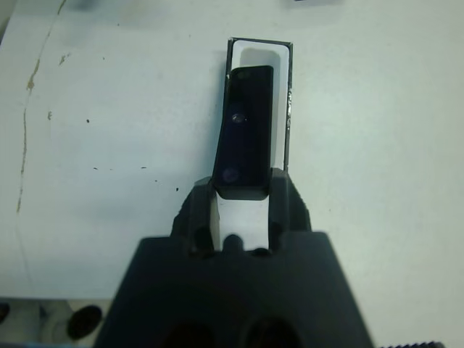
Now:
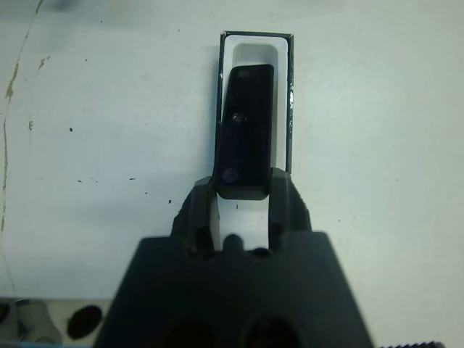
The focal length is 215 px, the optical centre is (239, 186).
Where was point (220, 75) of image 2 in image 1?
[227, 76]
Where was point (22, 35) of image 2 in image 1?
[44, 32]
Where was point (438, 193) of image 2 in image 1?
[426, 191]
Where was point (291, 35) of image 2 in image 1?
[291, 44]
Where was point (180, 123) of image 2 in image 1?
[188, 119]
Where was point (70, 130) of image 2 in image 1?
[87, 121]
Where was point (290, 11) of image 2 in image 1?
[292, 21]
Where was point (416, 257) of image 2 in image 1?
[403, 250]
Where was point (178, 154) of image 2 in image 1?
[185, 147]
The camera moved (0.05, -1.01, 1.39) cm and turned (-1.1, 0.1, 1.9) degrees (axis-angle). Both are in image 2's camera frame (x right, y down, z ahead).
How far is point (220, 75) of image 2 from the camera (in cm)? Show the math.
Same point in image 1: (227, 76)
Lens distortion: small
Corrected for the turn = (227, 76) rotated by (1.1, -0.1, -1.9) degrees = (223, 71)
Disparity in y = 71 - 75 = -4 px, too small to triangulate
Depth ≈ 15.3 cm
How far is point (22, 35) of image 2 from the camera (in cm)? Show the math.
Same point in image 1: (44, 32)
Lens distortion: too large to triangulate
Depth ≈ 17.4 cm
